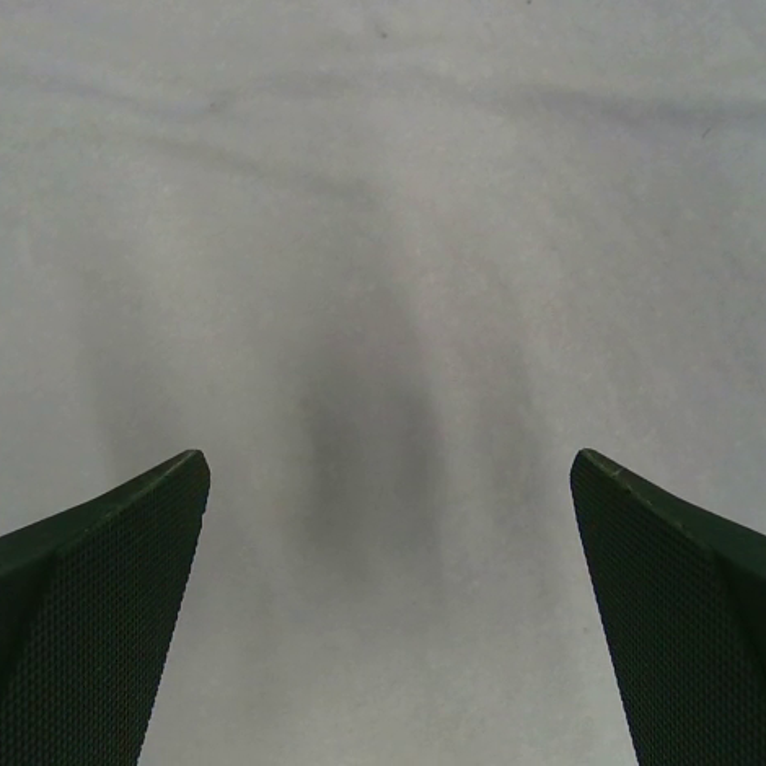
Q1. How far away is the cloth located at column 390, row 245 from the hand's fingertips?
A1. ~3.5 in

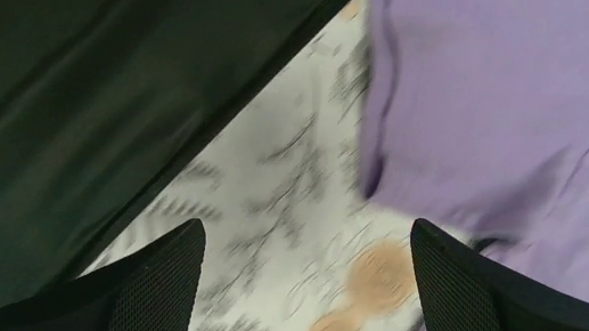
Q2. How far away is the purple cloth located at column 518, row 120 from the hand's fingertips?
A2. ~6.2 in

